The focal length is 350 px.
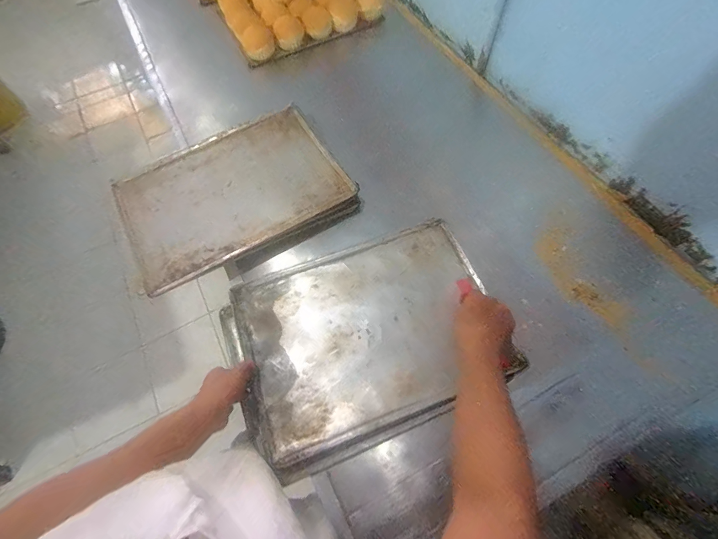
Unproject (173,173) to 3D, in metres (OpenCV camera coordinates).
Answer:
(-0.421, -0.218, 0.797)

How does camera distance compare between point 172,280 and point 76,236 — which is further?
point 76,236

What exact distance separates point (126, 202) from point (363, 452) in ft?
2.367

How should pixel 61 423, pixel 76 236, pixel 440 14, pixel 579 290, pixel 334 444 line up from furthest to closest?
1. pixel 76 236
2. pixel 61 423
3. pixel 440 14
4. pixel 579 290
5. pixel 334 444

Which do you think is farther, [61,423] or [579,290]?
[61,423]

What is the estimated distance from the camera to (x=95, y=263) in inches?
75.28

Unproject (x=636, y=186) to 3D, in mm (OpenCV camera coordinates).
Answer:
(575, -172, 727)

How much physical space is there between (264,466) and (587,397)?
519 millimetres

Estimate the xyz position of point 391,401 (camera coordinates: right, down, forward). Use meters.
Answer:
(0.053, 0.218, 0.579)

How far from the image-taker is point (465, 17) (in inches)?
38.46

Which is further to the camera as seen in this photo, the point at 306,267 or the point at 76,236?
the point at 76,236

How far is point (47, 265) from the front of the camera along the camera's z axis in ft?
6.211

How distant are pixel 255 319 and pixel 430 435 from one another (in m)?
0.364

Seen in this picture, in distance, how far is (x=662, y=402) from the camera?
54.8 cm

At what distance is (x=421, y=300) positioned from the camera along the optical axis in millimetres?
667

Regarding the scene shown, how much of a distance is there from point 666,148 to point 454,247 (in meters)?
0.436

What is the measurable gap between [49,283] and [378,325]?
2.016m

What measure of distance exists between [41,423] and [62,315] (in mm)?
476

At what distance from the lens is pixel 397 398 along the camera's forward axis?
58.2 cm

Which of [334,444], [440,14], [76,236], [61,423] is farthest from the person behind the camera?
[76,236]

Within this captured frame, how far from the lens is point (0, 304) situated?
1.652 metres

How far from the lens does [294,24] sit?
3.381 feet

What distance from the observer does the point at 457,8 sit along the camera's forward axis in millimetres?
1008
